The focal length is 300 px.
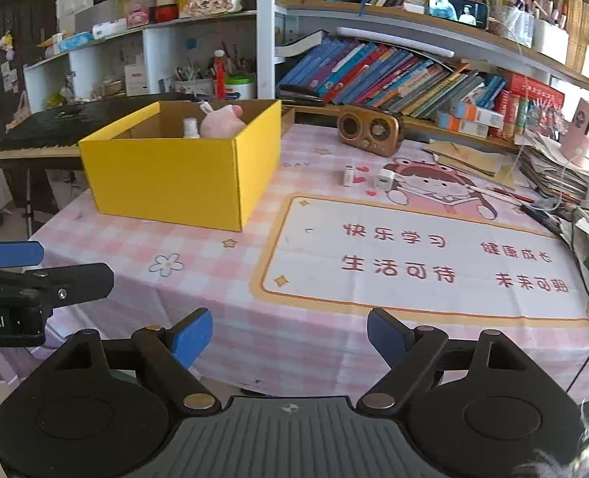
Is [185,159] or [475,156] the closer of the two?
[185,159]

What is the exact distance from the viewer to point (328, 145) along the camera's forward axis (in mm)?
631

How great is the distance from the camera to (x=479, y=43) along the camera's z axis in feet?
1.978

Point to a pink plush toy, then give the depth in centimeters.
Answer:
(222, 121), 40.9 centimeters

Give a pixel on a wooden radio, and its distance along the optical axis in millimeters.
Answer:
(369,129), 586 millimeters

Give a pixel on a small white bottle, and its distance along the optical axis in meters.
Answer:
(190, 127), 0.366 meters

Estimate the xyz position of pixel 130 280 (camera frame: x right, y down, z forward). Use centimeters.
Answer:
(-18.1, 4.6, 30.3)

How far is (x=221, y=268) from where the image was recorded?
1.057 feet

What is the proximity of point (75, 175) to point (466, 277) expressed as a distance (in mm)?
1498

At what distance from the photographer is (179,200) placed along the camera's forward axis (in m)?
0.359

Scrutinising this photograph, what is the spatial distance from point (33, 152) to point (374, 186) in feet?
3.072

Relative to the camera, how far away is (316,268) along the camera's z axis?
330 millimetres

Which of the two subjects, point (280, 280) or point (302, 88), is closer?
point (280, 280)

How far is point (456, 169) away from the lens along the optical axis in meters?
0.581

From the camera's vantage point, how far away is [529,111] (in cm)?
60.7

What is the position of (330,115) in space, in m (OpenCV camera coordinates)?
(0.095, -0.324, 0.754)

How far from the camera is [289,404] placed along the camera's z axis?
55mm

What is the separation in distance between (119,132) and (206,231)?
0.232 metres

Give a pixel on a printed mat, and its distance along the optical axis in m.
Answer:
[418, 254], 0.354 m

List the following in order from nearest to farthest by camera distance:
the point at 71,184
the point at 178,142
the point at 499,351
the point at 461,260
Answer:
the point at 499,351 < the point at 178,142 < the point at 461,260 < the point at 71,184

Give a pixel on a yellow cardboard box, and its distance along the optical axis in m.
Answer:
[177,180], 0.340 m

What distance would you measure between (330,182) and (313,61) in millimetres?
460
